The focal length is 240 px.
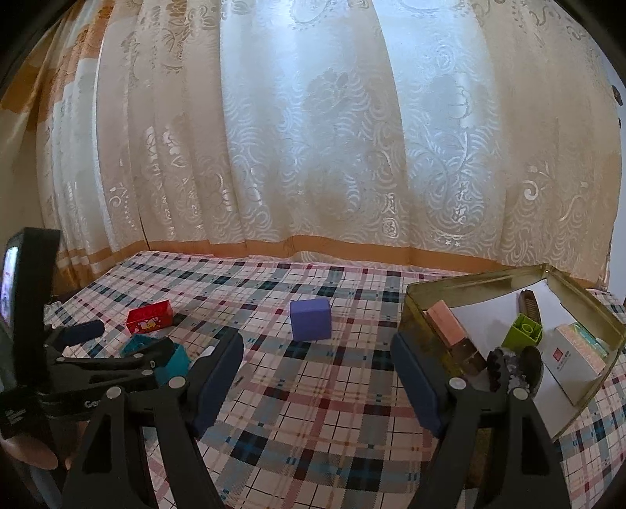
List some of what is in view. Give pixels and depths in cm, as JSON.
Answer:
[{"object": "tin", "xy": [470, 283], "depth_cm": 24.1}]

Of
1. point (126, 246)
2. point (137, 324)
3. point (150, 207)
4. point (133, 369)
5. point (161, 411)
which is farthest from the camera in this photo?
point (126, 246)

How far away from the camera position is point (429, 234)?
0.333 m

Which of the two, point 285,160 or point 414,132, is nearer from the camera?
point 414,132

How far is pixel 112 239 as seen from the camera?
0.483 m

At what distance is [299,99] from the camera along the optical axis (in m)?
0.308

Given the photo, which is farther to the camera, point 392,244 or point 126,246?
point 126,246

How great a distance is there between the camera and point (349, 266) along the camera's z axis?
368mm

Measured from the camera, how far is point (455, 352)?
13.9 cm

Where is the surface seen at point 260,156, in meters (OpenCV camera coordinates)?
(-0.084, -0.172, 0.328)

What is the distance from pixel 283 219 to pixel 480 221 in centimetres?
31.1

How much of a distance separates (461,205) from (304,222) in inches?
9.81

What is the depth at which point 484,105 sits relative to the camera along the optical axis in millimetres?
199

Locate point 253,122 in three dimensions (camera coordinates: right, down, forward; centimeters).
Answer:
(-9.3, -21.8, 30.1)

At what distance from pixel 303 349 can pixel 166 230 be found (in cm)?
43.4

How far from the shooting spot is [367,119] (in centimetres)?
25.9

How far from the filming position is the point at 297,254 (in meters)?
0.418

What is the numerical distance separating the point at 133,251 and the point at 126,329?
378 mm
